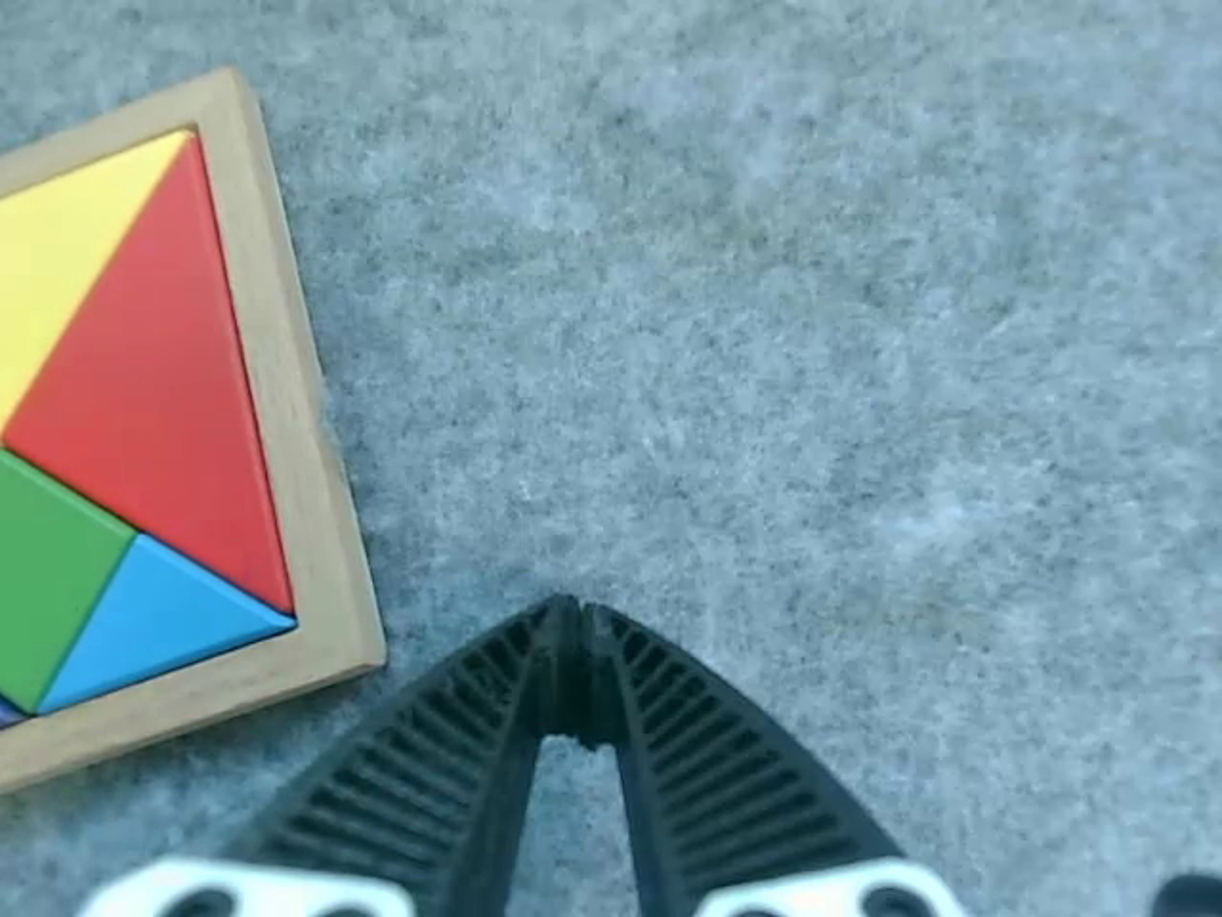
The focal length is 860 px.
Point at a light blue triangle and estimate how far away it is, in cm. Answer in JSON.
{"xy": [163, 616], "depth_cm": 14.6}
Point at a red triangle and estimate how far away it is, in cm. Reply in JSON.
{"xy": [138, 415], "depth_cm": 15.5}
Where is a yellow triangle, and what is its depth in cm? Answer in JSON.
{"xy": [65, 224], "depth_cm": 16.8}
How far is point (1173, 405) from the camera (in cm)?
13.9
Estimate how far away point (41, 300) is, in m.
0.164
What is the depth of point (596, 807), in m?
0.137
